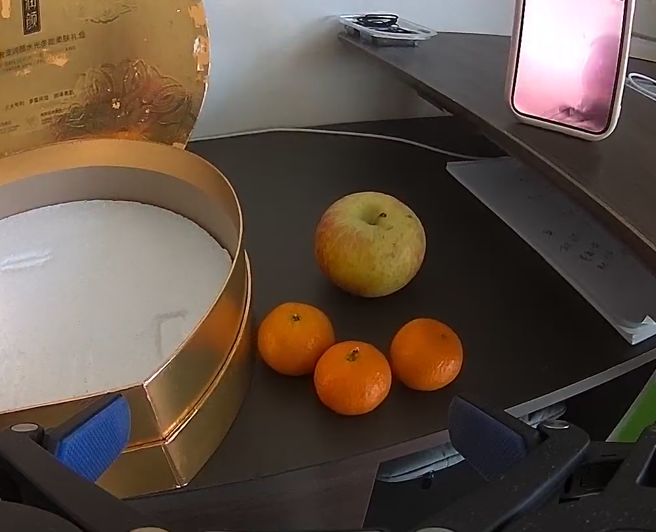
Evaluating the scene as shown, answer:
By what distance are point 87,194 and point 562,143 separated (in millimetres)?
411

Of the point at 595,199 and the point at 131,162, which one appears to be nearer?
the point at 595,199

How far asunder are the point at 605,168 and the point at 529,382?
0.480 feet

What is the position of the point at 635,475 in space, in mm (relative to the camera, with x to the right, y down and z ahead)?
(52, 34, 65)

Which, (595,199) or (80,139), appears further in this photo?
(80,139)

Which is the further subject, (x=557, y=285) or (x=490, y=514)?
(x=557, y=285)

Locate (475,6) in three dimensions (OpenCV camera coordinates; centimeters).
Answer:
(20.9, -36.1, 59.4)

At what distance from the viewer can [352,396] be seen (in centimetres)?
26.6

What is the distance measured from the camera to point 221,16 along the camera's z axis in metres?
0.515

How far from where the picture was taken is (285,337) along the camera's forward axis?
0.943 ft

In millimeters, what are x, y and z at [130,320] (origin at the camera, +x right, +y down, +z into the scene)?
(-134, 37, 315)

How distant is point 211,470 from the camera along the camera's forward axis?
245mm

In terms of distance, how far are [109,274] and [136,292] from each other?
35mm

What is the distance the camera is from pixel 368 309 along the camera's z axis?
1.149ft

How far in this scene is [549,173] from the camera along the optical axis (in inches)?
10.49

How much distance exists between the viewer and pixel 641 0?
24.04 inches

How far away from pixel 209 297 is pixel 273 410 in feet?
0.326

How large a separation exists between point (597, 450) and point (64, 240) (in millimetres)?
423

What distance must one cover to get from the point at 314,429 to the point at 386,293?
0.378ft

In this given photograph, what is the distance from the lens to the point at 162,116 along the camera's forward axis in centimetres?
45.1

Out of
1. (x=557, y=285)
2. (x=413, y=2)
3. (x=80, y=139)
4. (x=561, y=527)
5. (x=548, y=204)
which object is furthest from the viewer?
(x=413, y=2)

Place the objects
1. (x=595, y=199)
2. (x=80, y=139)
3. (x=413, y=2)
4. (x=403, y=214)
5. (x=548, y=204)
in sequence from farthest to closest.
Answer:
(x=413, y=2), (x=548, y=204), (x=80, y=139), (x=403, y=214), (x=595, y=199)

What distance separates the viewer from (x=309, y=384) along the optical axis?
0.963 feet
